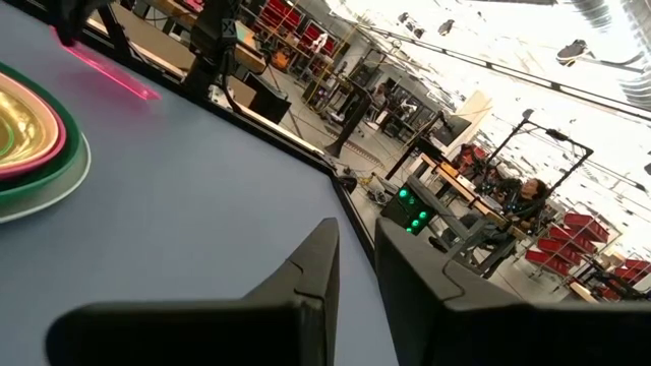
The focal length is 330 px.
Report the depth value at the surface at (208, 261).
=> 0.35 metres
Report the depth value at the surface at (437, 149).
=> 3.67 metres
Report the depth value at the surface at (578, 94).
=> 3.81 metres
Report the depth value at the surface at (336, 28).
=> 5.24 metres
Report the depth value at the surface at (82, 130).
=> 0.40 metres
